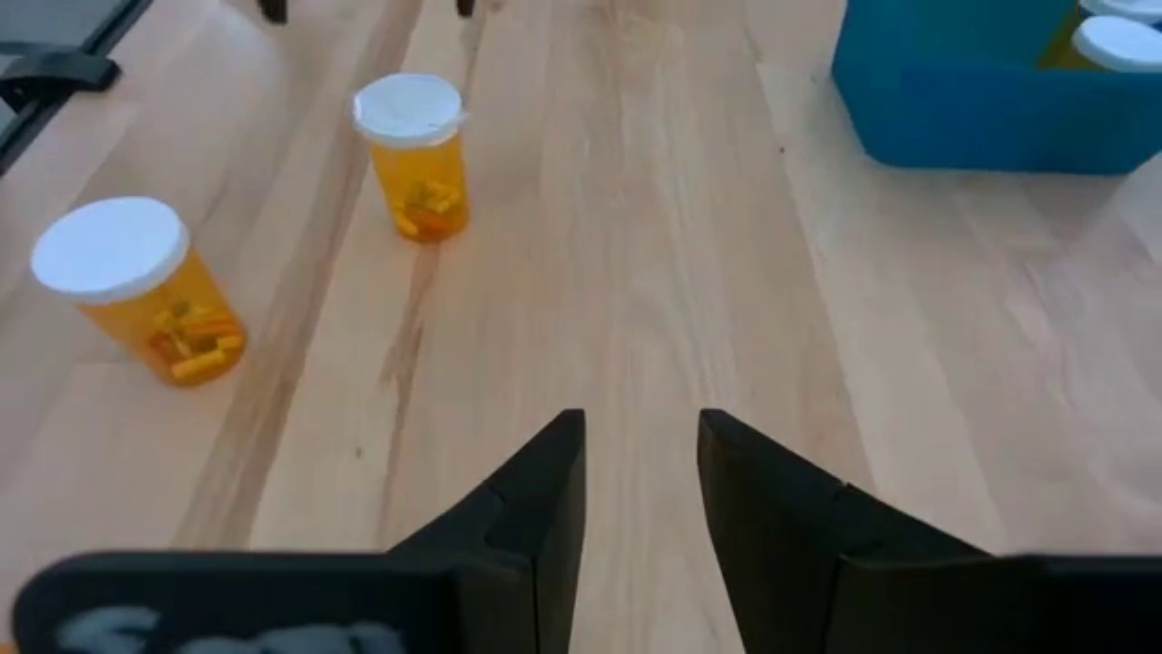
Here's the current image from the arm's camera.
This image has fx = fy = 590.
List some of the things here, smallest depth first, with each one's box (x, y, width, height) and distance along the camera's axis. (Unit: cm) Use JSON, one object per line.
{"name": "orange pill bottle", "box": [31, 198, 216, 189], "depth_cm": 19.2}
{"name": "orange pill bottle", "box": [352, 73, 118, 170], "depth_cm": 24.1}
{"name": "blue plastic bin", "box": [832, 0, 330, 174], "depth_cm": 29.4}

